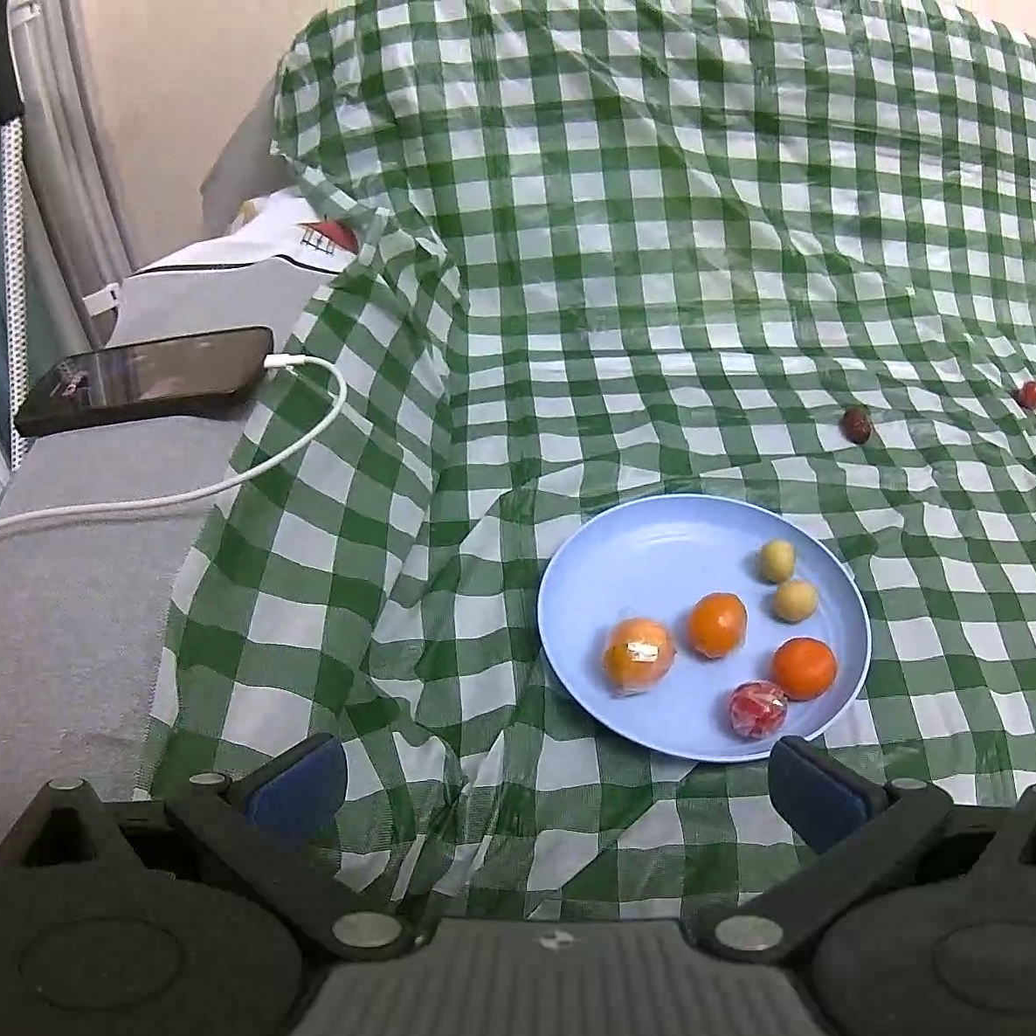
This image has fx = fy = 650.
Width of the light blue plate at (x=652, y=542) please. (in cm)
Approximately 19.9 centimetres.
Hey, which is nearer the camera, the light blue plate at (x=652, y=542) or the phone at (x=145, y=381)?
The phone sits closer.
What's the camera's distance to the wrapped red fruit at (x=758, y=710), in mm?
The wrapped red fruit at (x=758, y=710) sits about 325 millimetres away.
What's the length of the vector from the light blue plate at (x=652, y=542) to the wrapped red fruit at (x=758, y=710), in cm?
Around 14.7 centimetres.
